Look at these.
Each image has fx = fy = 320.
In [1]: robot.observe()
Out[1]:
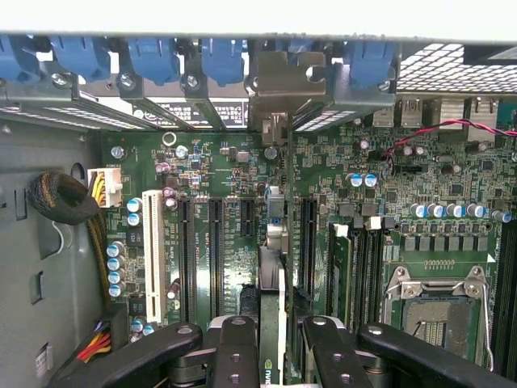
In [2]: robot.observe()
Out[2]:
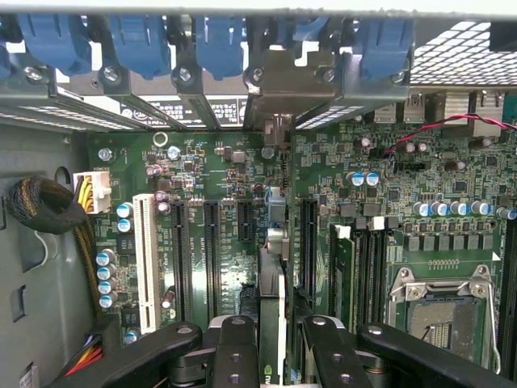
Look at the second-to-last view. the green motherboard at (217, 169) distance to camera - 8.3 inches.
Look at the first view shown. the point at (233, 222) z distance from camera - 8.5 inches.
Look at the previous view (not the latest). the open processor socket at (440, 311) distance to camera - 8.9 inches.
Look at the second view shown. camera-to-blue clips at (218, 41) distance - 3.0 inches.
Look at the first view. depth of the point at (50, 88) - 3.8 inches.
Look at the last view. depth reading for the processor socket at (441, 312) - 8.6 inches.
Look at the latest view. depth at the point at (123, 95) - 3.6 inches.
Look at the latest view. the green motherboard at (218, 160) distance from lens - 7.9 inches.
